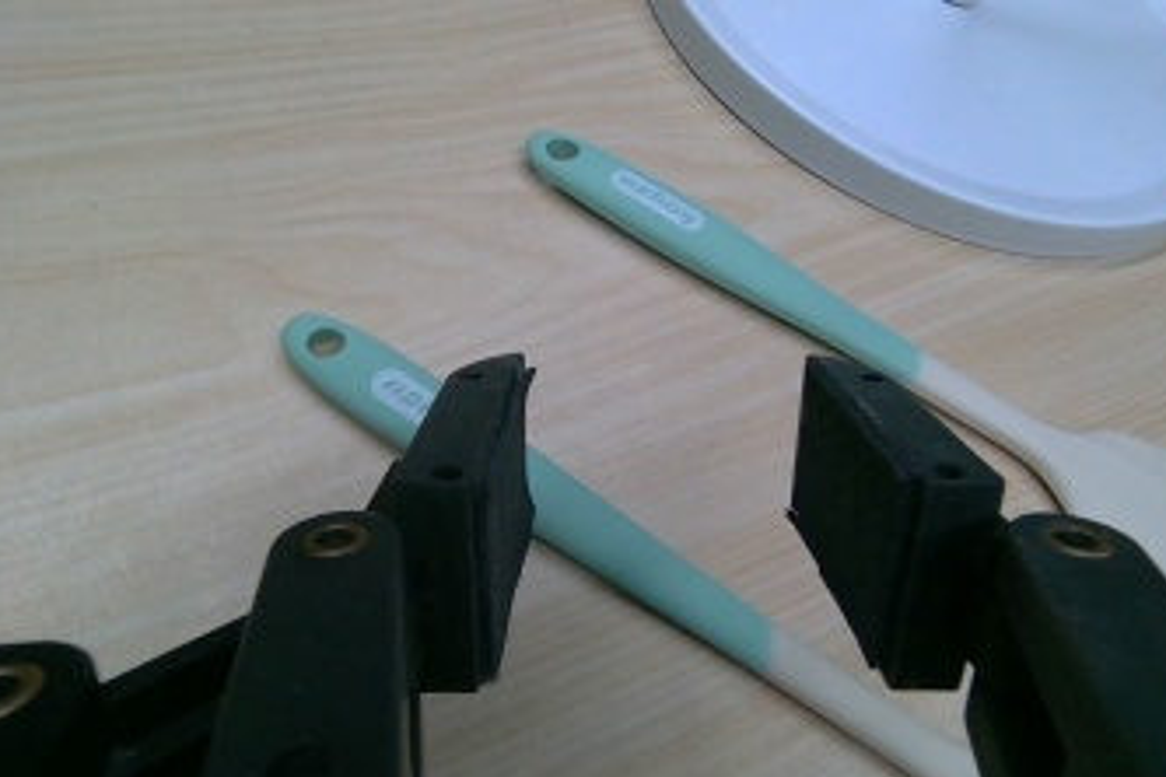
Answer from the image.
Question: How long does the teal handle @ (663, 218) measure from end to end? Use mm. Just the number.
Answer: 106

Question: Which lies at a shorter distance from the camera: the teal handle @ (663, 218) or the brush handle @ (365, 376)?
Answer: brush handle

